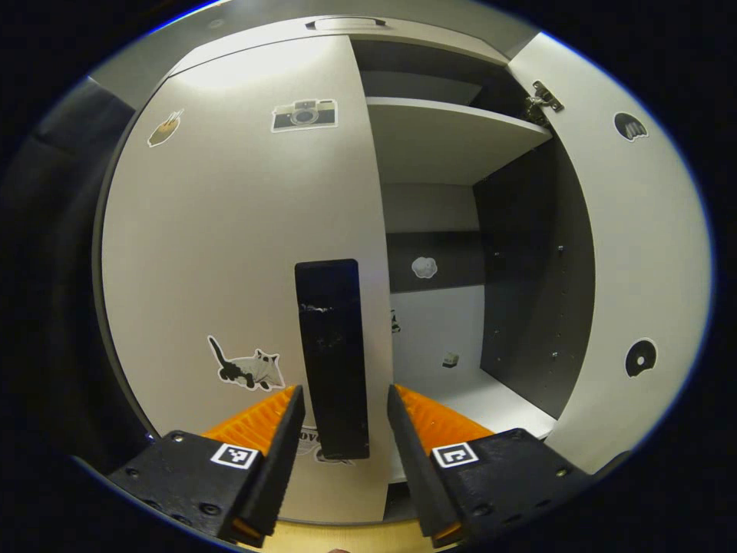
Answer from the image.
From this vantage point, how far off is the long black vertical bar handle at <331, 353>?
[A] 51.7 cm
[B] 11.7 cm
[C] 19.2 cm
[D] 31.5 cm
B
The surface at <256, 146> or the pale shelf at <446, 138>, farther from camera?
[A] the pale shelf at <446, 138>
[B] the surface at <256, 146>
A
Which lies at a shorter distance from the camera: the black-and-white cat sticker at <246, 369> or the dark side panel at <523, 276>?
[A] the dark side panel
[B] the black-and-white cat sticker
B
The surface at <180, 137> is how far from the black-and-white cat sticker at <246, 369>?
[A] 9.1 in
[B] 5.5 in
A
